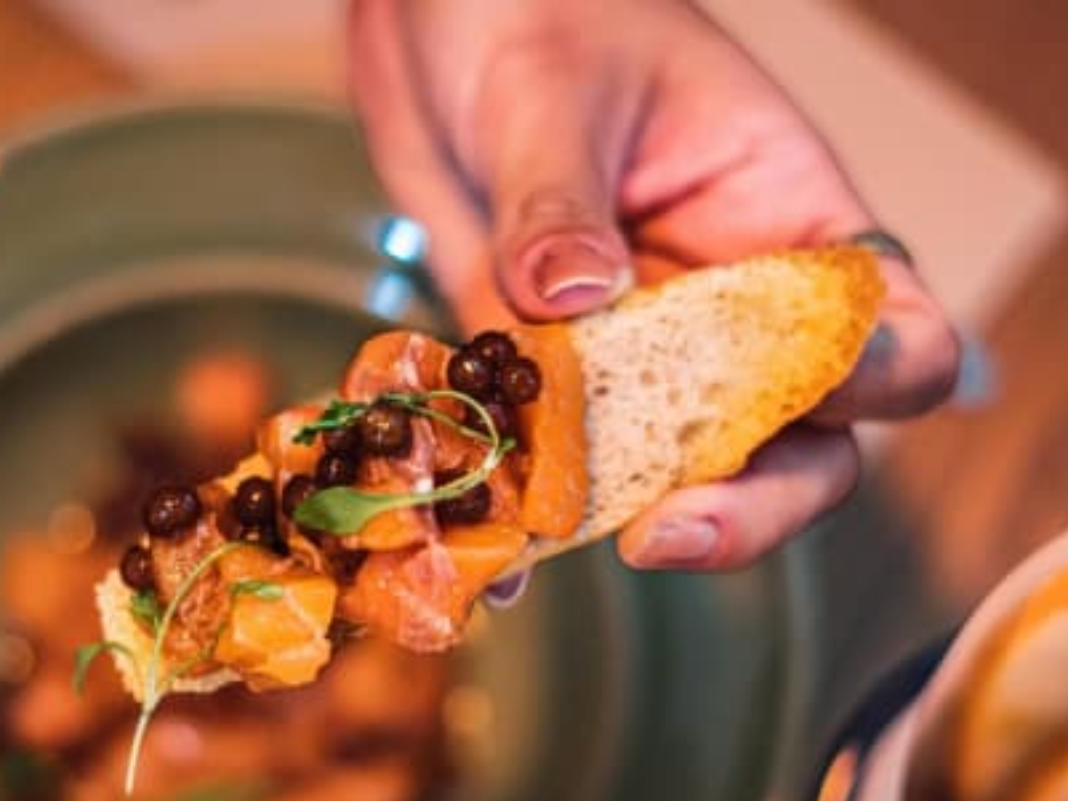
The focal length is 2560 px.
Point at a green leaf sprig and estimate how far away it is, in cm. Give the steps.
Location: (155, 655)
Opposite edges: (126, 794), (225, 544)
Apparent size = √((225 − 126)² + (794 − 544)²) = 269 px
Real size ≈ 3.6 cm
Depth = focal length × real size / apparent size = 2560 × 3.6 / 269 = 34.3 cm
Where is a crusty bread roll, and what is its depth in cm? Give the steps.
Location: (667, 392)
Opposite edges: (123, 674), (880, 280)
Apparent size = √((880 − 123)² + (674 − 280)²) = 853 px
Real size ≈ 12.2 cm
Depth = focal length × real size / apparent size = 2560 × 12.2 / 853 = 36.6 cm
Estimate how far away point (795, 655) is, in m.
0.393
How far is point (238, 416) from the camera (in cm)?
42.8
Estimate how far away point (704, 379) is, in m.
0.366
